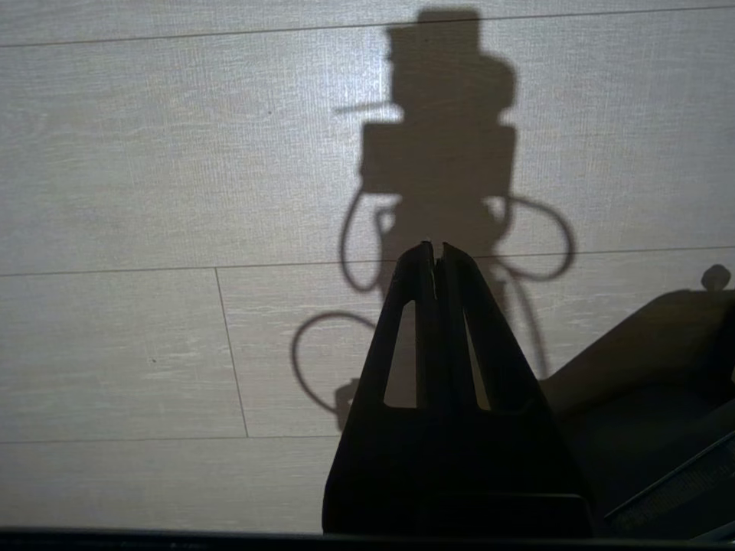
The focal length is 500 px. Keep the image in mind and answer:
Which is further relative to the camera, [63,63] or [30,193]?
[30,193]

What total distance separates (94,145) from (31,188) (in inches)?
2.98

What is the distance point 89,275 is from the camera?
18.84 inches

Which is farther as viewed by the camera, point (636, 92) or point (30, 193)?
point (30, 193)

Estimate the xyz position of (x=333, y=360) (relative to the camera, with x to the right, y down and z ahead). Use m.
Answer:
(-0.033, 0.084, 0.493)

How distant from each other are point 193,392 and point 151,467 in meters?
0.119

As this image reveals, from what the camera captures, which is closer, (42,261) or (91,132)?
(91,132)

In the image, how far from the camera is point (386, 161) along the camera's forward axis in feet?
1.390

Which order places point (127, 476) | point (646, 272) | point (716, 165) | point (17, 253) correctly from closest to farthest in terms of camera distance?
1. point (716, 165)
2. point (646, 272)
3. point (17, 253)
4. point (127, 476)

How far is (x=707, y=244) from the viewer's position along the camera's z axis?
0.431 m

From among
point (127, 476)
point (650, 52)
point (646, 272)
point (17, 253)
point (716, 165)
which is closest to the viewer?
point (650, 52)

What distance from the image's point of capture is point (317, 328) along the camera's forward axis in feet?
1.578

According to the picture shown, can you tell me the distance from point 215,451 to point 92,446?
0.451 ft

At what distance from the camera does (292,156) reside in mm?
427

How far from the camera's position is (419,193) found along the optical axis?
0.432 metres

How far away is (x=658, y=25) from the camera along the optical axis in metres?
0.373

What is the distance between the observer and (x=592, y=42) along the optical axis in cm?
38.1

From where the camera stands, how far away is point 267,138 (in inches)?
16.68

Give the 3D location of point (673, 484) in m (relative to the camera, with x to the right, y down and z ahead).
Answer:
(0.188, 0.129, 0.292)

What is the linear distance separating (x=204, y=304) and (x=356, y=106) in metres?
0.231

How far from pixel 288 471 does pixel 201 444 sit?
0.098m

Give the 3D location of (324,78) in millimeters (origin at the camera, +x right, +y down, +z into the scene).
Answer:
(-34, -159, 404)

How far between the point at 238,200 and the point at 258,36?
0.438 ft
